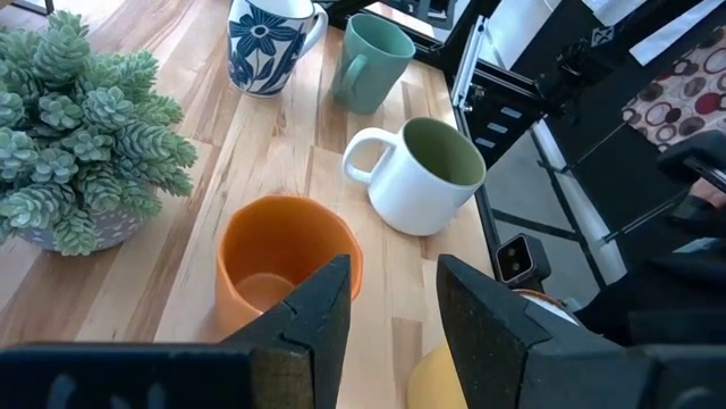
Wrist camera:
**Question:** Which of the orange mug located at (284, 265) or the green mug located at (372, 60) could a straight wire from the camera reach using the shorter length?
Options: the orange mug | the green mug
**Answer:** the orange mug

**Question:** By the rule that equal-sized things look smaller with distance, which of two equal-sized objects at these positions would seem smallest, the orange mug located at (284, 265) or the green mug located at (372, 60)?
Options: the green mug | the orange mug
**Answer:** the green mug

